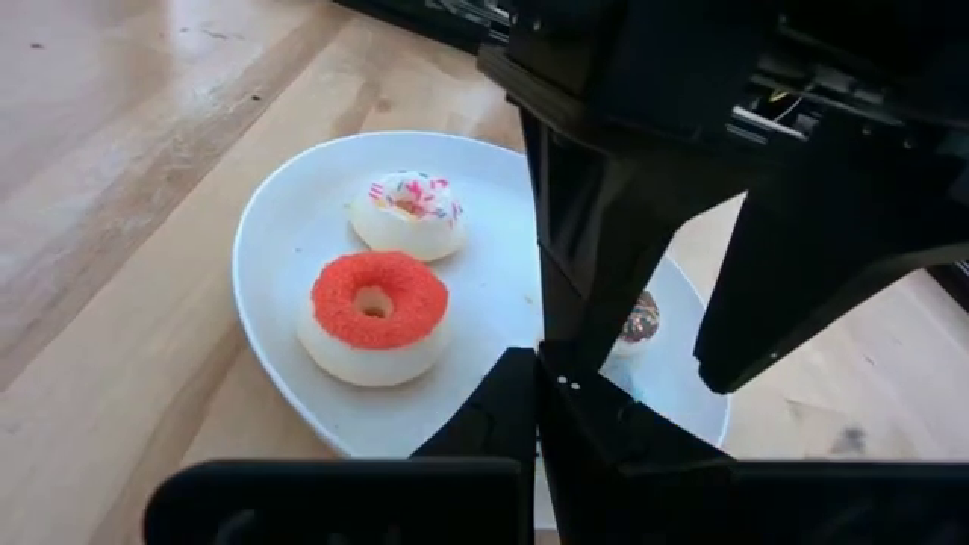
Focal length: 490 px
For the white plate at (374,423) versus the tiny red donut in the camera frame, the vertical direction is down.
To line up with the gripper, the white plate at (374,423) must be moved to the right in this image.
Best lateral move for the gripper to clear the tiny red donut: right.
